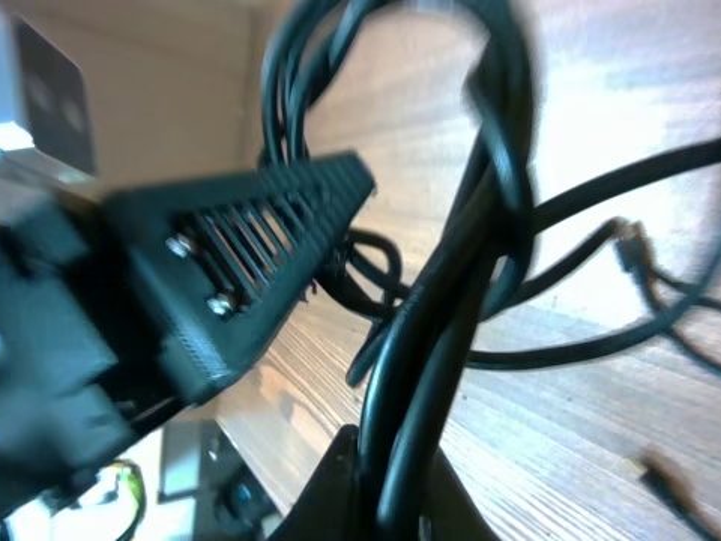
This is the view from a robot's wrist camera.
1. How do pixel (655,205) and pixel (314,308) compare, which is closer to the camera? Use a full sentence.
Weighing pixel (655,205) against pixel (314,308) for camera distance, the nearer is pixel (655,205).
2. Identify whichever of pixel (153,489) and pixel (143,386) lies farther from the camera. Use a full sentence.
Seen from the camera, of pixel (153,489) and pixel (143,386) the further one is pixel (153,489).
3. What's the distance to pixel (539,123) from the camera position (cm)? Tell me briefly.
Judging by eye, pixel (539,123) is 35.6 centimetres from the camera.
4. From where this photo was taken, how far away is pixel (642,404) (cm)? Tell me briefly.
The camera sees pixel (642,404) at a depth of 28.7 centimetres.
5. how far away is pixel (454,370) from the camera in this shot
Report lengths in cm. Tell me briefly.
The photo places pixel (454,370) at a depth of 7.6 centimetres.
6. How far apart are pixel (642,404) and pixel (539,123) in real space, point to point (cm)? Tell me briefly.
The distance of pixel (642,404) from pixel (539,123) is about 20.8 centimetres.
